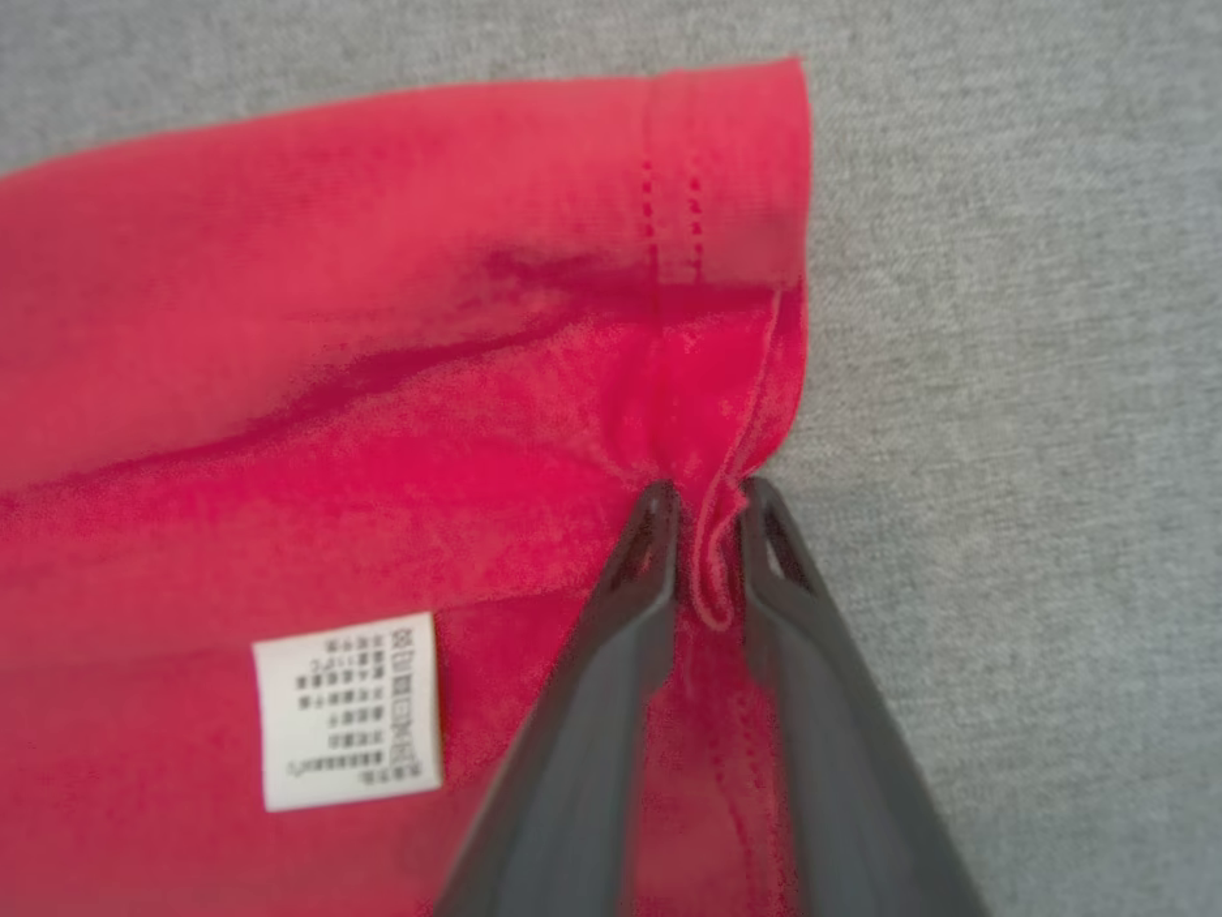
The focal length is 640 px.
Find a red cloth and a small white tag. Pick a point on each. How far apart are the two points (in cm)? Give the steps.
Red cloth: at (292, 364), depth ~ 8.5 cm
Small white tag: at (350, 699), depth ~ 9.0 cm
Difference across the image ~ 4.7 cm
Depth difference = 9.0 - 8.5 = 0.5 cm
Distance = sqrt(difference across the image**2 + depth difference**2) = sqrt(4.7**2 + 0.5**2) = 4.7 cm
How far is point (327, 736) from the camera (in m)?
0.089
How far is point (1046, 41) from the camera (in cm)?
9.7
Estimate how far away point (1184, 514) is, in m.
0.099
